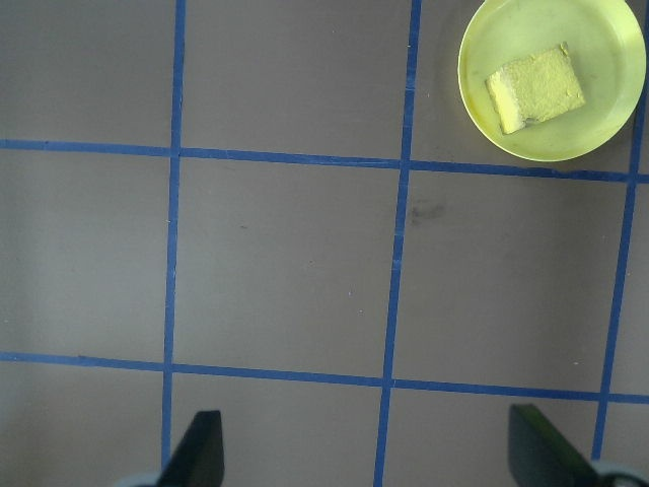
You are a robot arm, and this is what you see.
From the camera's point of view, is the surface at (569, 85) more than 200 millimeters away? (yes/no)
yes
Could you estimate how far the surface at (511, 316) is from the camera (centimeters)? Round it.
50 centimeters
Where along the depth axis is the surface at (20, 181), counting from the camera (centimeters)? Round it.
51 centimeters
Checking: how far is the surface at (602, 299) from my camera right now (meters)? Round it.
0.50 meters
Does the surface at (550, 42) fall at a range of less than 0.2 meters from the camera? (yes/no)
no
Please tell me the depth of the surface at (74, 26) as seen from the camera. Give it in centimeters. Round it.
49 centimeters
